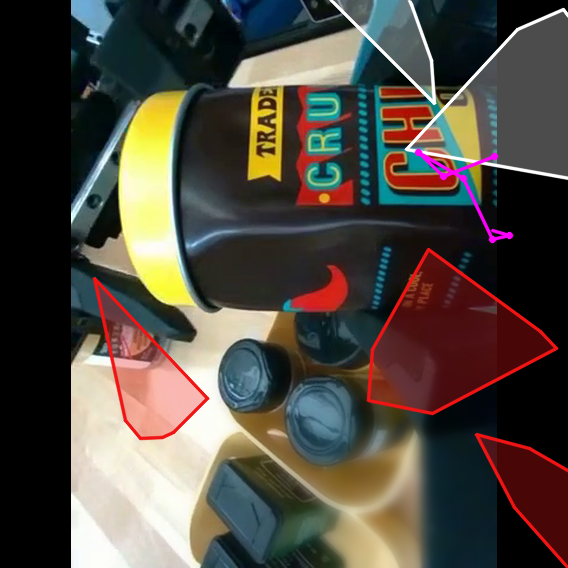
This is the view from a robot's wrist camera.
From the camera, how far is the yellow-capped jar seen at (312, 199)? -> Depth: 0.069 metres.
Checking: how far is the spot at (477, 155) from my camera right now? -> The camera is 0.066 metres from the spot at (477, 155).
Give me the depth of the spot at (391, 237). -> Around 0.070 metres.
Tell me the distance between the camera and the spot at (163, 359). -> Depth: 0.450 metres.
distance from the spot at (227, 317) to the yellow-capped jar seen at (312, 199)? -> Around 0.348 metres.
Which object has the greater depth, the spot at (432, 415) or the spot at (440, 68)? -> The spot at (440, 68) is further away.
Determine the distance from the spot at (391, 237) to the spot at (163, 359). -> Roughly 0.423 metres in a straight line.
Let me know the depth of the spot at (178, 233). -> Maybe 0.074 metres.
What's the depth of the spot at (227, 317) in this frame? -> I'd estimate 0.408 metres.
